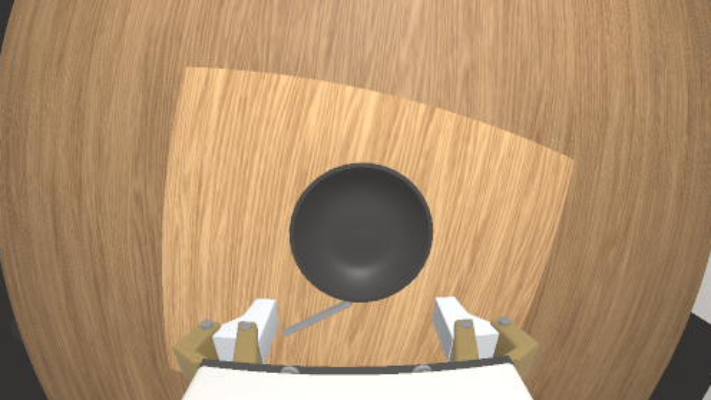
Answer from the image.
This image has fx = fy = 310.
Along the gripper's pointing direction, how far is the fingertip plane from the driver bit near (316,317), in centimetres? 10.2 centimetres
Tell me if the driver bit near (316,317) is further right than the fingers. no
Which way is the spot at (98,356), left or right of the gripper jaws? left
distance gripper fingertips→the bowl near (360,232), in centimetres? 11.0 centimetres
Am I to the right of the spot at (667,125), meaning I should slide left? no
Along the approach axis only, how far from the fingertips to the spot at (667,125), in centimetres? 13.9 centimetres
